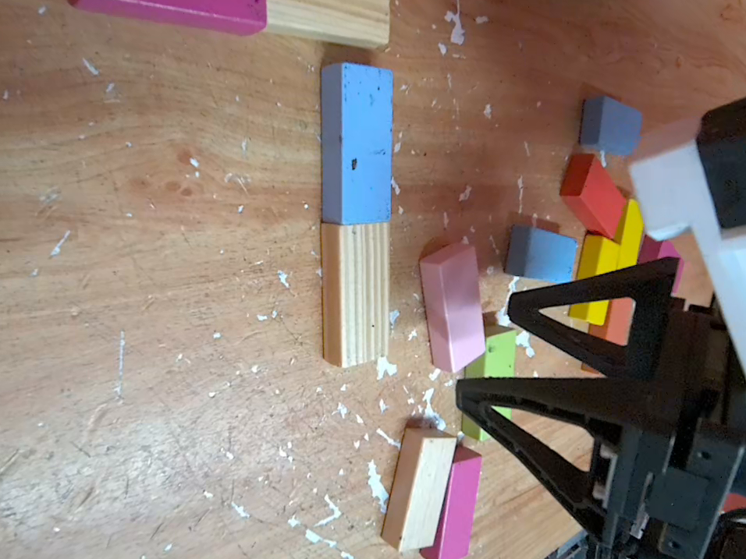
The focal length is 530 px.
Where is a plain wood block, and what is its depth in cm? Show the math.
Location: (355, 247)
Edges: (355, 225), (355, 365)
Span in the image = 365 - 225 = 140 px
Physical span: about 5.8 cm
Depth = focal length * physical span / span in the image = 530 * 5.8 / 140 = 22.0 cm
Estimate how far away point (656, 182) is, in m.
0.17
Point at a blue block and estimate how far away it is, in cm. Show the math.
Location: (355, 87)
Edges: (322, 144), (392, 144)
Span in the image = 392 - 322 = 70 px
Physical span: about 3.0 cm
Depth = focal length * physical span / span in the image = 530 * 3.0 / 70 = 22.7 cm
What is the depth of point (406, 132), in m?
0.25
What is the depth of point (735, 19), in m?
0.49
